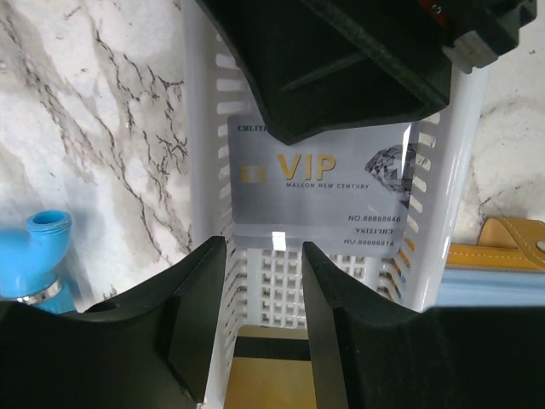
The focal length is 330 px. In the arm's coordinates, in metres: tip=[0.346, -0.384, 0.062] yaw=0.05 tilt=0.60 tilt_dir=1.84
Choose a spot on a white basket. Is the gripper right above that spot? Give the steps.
White basket: at (261, 290)
Spot straight below the gripper: (270, 230)
Error right in the picture ≈ -0.008 m
Error up in the picture ≈ -0.044 m
Picture right, in the arm's axes = (cos(yaw), sin(yaw)) = (cos(0.05), sin(0.05)) = (0.999, 0.050)
Picture up, in the arm's axes = (-sin(yaw), cos(yaw)) = (-0.050, 0.999)
Move = error right × picture right + error up × picture up = -0.008 × (0.999, 0.050) + (-0.044) × (-0.050, 0.999) = (-0.006, -0.044) m
Target = tip + move = (0.346, -0.384) + (-0.006, -0.044) = (0.340, -0.428) m
Length of the move = √((-0.006)² + (-0.044)²) = 0.044 m
Lined up (within 0.02 m)? 0.044 ≥ 0.02, so no
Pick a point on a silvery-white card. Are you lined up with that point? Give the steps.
Silvery-white card: at (334, 191)
Spot straight below the gripper: (270, 230)
Error right in the picture ≈ 0.032 m
Error up in the picture ≈ 0.021 m
Picture right, in the arm's axes = (cos(yaw), sin(yaw)) = (cos(0.05), sin(0.05)) = (0.999, 0.050)
Picture up, in the arm's axes = (-sin(yaw), cos(yaw)) = (-0.050, 0.999)
Move = error right × picture right + error up × picture up = 0.032 × (0.999, 0.050) + 0.021 × (-0.050, 0.999) = (0.031, 0.023) m
Target = tip + move = (0.346, -0.384) + (0.031, 0.023) = (0.377, -0.361) m
Length of the move = √(0.031² + 0.023²) = 0.039 m
Lined up (within 0.02 m)? 0.039 ≥ 0.02, so no
